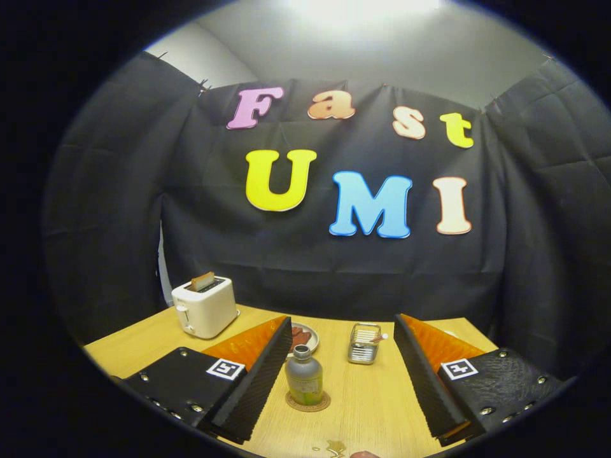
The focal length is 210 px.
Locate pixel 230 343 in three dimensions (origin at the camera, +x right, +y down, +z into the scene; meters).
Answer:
(-0.047, 0.072, 0.097)

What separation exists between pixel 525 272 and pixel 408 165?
27.33 inches

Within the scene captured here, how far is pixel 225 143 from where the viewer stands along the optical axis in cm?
91.4

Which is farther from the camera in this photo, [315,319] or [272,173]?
[272,173]

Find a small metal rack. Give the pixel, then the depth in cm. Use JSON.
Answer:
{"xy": [365, 344], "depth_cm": 39.0}

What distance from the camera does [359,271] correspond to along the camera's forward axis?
0.75 meters

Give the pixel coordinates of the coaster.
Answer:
[321, 406]

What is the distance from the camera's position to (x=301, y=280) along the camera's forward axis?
79.9 centimetres

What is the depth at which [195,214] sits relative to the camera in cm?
92.3

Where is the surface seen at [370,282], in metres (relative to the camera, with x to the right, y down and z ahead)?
(0.240, 0.233, 0.731)

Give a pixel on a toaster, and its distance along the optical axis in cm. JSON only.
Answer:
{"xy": [204, 308], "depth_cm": 50.4}

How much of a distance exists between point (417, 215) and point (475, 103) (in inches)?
39.11

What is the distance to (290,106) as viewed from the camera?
0.88 metres

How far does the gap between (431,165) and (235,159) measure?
874 mm

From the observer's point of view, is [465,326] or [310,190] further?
[310,190]

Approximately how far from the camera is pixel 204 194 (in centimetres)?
91.1

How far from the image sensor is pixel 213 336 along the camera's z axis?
50.4cm

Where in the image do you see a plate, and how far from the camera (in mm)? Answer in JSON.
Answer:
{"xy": [316, 341], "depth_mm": 494}

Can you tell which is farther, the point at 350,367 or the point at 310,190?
the point at 310,190

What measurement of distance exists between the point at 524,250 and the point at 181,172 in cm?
162.3

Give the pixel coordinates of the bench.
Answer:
(368, 407)

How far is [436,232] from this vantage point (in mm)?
682
